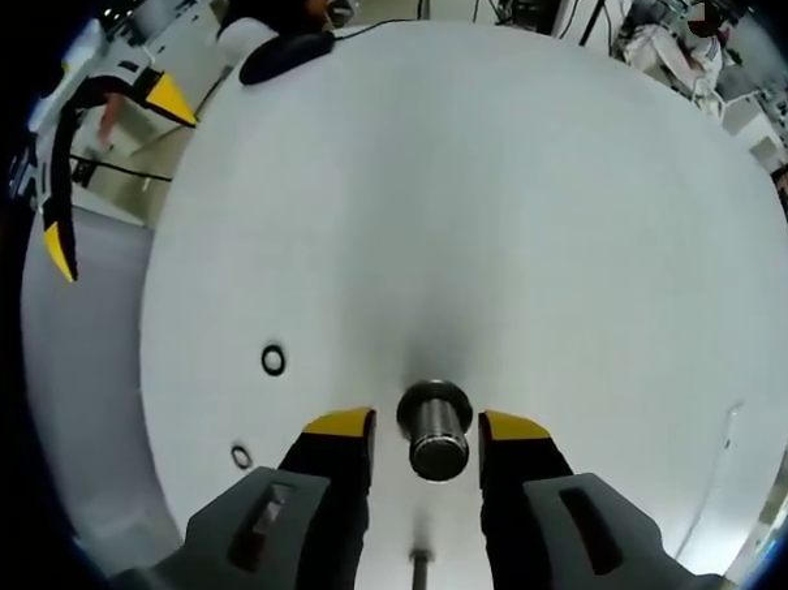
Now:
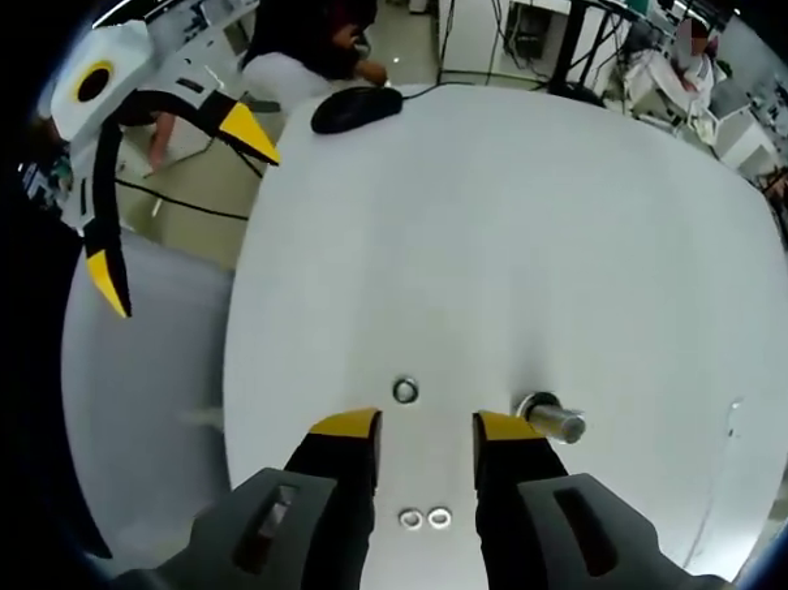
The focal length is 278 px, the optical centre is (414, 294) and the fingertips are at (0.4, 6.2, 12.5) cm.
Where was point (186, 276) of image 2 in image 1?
[122, 243]
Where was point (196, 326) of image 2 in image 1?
[123, 290]
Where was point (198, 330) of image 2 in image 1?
[126, 294]
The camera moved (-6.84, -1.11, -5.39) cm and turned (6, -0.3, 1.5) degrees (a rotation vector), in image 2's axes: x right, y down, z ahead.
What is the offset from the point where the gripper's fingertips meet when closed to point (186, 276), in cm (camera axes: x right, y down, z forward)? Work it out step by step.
Match in image 1: (122, 243)
Lens distortion: too large to triangulate
Depth by eye ~ 19.4 cm
Right of the camera ~ -21.3 cm
Down from the camera ~ -1.7 cm
From the fingertips = (right, down, depth) - fingertips = (-21.3, -1.7, 19.4) - (0.4, 6.2, 12.5) = (-21.7, -7.9, 6.9) cm
Is that point where the fingertips would close? no
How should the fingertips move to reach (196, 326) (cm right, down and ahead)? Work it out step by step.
Match in image 1: (123, 290)
Lens distortion: too large to triangulate
Depth by eye ~ 20.6 cm
Right of the camera ~ -21.2 cm
Down from the camera ~ 3.1 cm
From the fingertips = (right, down, depth) - fingertips = (-21.2, 3.1, 20.6) - (0.4, 6.2, 12.5) = (-21.6, -3.1, 8.1) cm
Is that point where the fingertips would close? no
